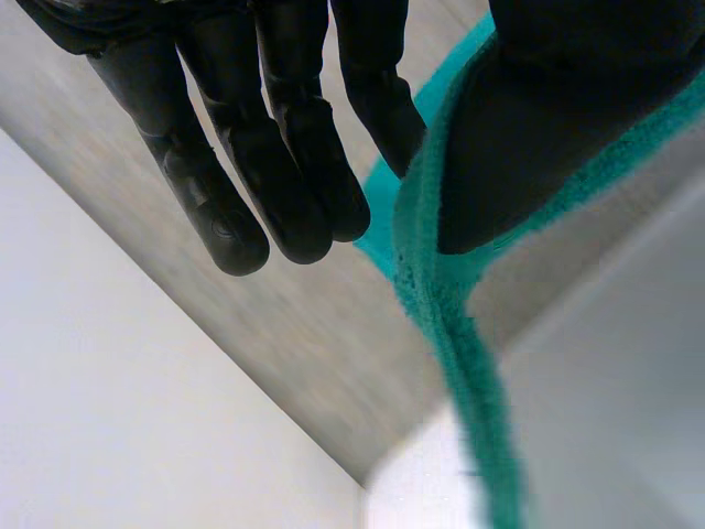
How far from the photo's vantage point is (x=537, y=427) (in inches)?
16.93

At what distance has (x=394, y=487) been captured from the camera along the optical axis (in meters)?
0.567

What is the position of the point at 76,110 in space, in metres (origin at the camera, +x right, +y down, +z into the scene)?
(-0.395, -0.225, 0.611)

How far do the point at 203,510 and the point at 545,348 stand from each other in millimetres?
424

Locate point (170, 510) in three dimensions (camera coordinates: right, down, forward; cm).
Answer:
(-16.0, 21.2, 37.3)

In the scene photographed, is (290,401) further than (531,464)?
Yes

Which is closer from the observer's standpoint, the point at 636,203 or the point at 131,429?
the point at 131,429

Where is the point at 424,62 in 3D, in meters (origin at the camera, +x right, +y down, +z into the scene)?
(0.096, -0.278, 0.580)

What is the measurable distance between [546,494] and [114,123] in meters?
0.686

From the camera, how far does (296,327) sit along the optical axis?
631mm

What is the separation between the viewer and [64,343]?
428 mm

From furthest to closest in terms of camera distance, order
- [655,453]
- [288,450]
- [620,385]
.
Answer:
[288,450], [620,385], [655,453]

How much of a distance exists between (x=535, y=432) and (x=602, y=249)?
30.0 centimetres

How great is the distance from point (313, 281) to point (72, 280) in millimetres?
297

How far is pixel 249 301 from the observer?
631 millimetres

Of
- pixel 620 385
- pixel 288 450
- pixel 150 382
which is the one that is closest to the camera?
pixel 620 385

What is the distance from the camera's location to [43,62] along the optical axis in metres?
0.605

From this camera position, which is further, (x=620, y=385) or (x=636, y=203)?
(x=636, y=203)

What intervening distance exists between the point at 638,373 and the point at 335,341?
37.5 cm

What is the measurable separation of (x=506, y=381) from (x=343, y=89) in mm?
444

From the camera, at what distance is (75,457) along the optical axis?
0.349m

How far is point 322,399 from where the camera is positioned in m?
0.641

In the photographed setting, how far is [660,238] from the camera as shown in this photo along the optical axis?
529 millimetres
